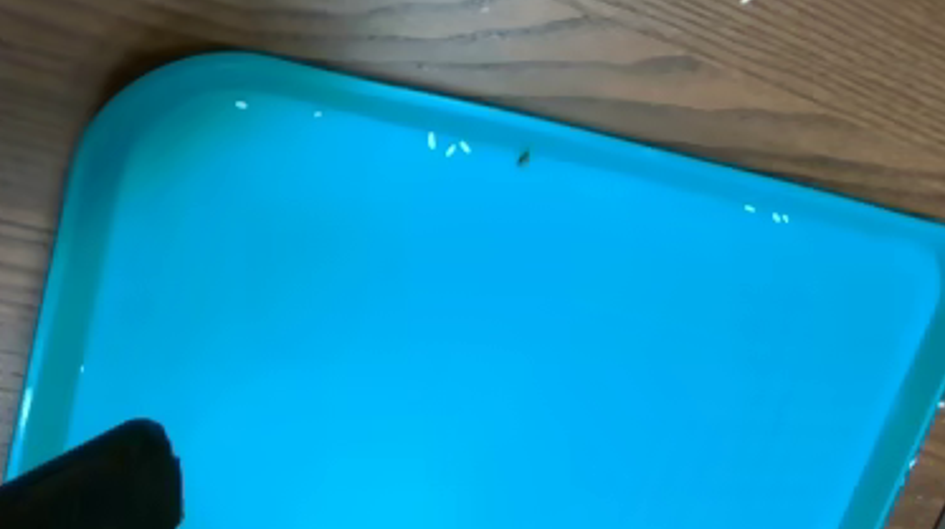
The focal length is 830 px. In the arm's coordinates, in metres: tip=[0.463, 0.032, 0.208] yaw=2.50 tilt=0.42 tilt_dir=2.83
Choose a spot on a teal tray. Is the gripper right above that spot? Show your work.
Teal tray: at (538, 360)
Spot straight below the gripper: (331, 96)
Error right in the picture ~ 0.075 m
Error up in the picture ~ -0.120 m
Picture right, in the arm's axes = (cos(yaw), sin(yaw)) = (cos(2.50), sin(2.50)) = (-0.801, 0.598)
Picture up, in the arm's axes = (-sin(yaw), cos(yaw)) = (-0.598, -0.801)
Move = error right * picture right + error up * picture up = 0.075 * (-0.801, 0.598) + (-0.120) * (-0.598, -0.801) = (0.012, 0.141) m
Target = tip + move = (0.463, 0.032) + (0.012, 0.141) = (0.475, 0.173) m
Length of the move = sqrt(0.012**2 + 0.141**2) = 0.142 m
Lined up (within 0.02 m)? 0.142 >= 0.02, so no
